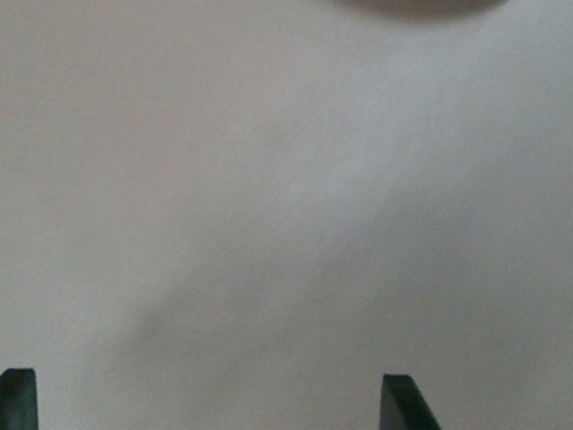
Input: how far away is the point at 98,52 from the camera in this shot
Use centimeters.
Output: Roughly 27.5 centimeters.
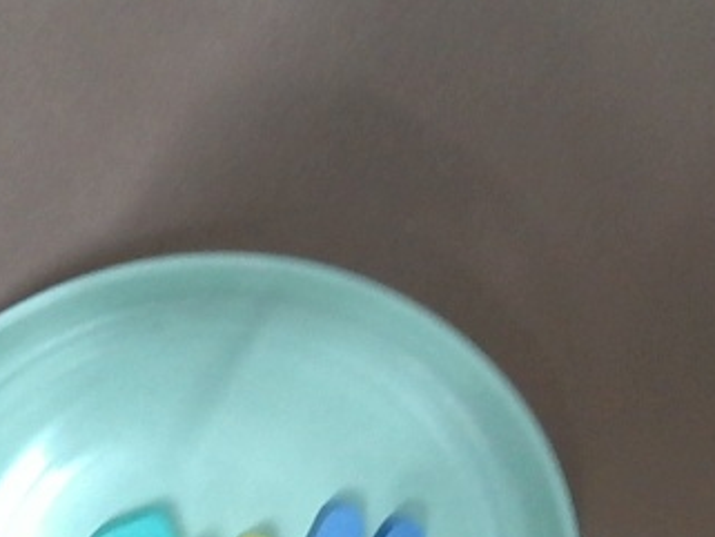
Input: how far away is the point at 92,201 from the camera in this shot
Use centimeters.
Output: Roughly 22.8 centimeters.
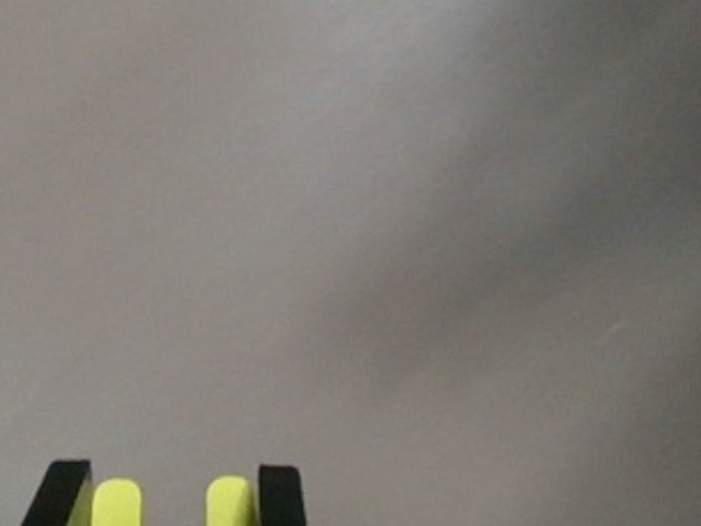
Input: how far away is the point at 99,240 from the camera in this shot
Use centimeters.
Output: Roughly 27.5 centimeters.
